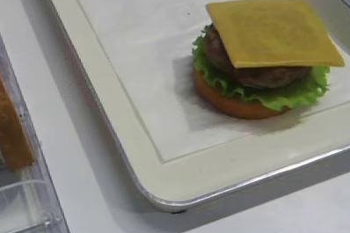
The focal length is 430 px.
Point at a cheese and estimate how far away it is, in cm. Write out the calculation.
Pixel: (273, 31)
Edge pixels: (219, 33), (328, 32)
Apparent size = sqrt((328 - 219)^2 + (33 - 32)^2) = 109 px
Real size ≈ 8.9 cm
Depth = focal length * real size / apparent size = 430 * 8.9 / 109 = 35.1 cm
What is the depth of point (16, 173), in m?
0.332
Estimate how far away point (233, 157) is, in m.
0.334
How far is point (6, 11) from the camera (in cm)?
43.9
